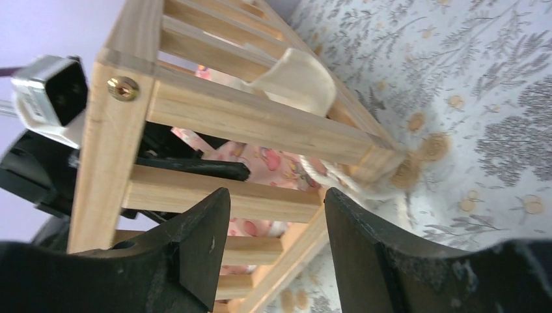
As for the spot at (224,184) and the spot at (114,61), the farther away is the spot at (224,184).
The depth of the spot at (429,175) is 295 millimeters.
Comparing the spot at (312,217) and the spot at (150,72), the more distant object is the spot at (312,217).
Along the camera's viewing axis, the spot at (38,162) is 255 millimeters out.
